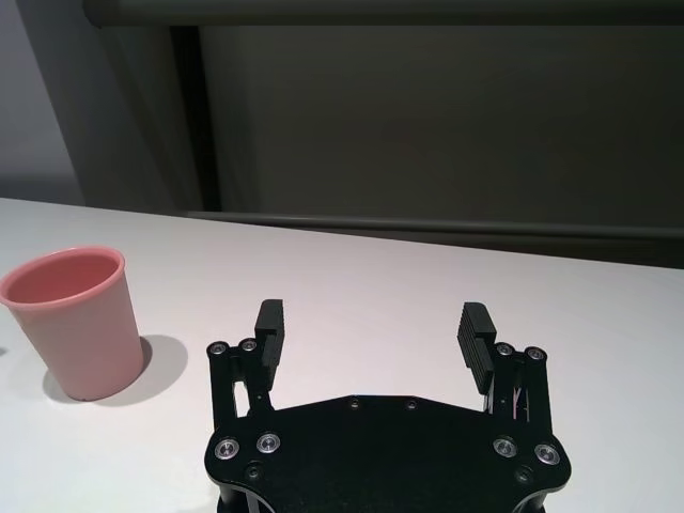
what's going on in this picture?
a black two-fingered gripper is held over a mostly empty white surface, with a pink cup off to the left and a dark grey backdrop behind.
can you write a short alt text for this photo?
a black robot gripper over a white table with a pink cup on the left.
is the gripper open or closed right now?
it's open
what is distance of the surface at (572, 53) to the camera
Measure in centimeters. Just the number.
76.2
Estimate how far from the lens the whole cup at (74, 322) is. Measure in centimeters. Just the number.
23.7
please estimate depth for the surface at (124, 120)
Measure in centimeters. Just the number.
70.7
